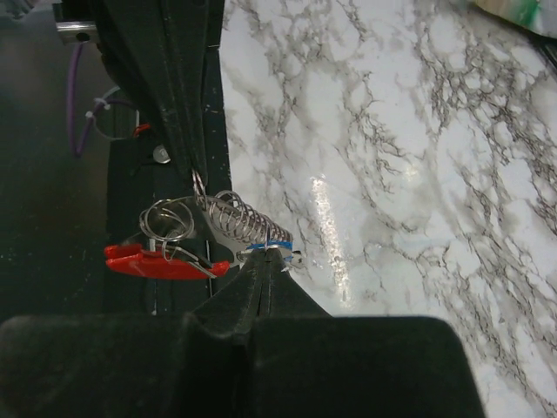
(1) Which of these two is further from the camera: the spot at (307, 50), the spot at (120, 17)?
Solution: The spot at (307, 50).
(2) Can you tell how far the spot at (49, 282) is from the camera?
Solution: ~40.5 centimetres.
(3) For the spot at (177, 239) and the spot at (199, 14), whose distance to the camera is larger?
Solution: The spot at (177, 239).
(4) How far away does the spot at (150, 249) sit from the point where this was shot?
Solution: ~20.8 centimetres.
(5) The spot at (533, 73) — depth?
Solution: ~48.6 centimetres.
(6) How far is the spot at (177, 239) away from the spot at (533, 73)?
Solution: ~55.9 centimetres.
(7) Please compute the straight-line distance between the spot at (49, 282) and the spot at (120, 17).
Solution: ~38.9 centimetres.
